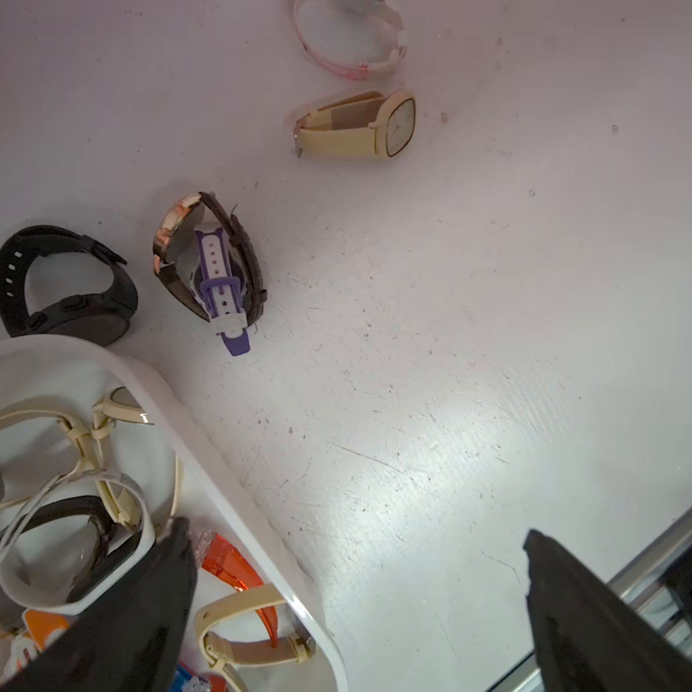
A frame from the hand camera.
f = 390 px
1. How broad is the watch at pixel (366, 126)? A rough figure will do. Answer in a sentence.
The watch at pixel (366, 126) has a width of 3 centimetres.
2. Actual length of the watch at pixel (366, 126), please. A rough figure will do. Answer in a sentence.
The real-world length of the watch at pixel (366, 126) comes to approximately 7 centimetres.
